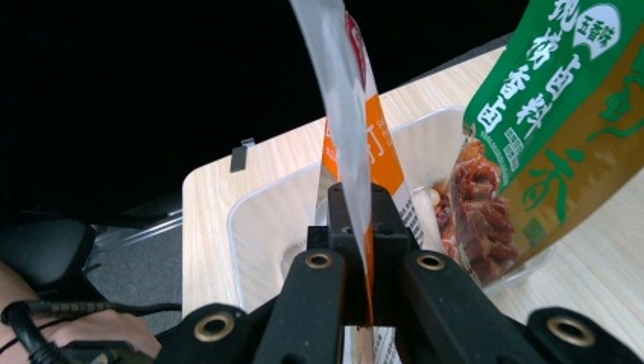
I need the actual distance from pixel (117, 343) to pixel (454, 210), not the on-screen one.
About 258 millimeters, straight-line.
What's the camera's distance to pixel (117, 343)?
185 millimeters or so.
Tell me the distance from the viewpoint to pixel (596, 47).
Its depth is about 167 millimeters.
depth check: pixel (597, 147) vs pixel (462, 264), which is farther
Looks like pixel (462, 264).
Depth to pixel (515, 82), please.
About 233 millimeters from the camera.
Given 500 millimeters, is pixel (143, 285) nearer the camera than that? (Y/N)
N.
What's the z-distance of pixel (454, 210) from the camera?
Roughly 282 millimeters.
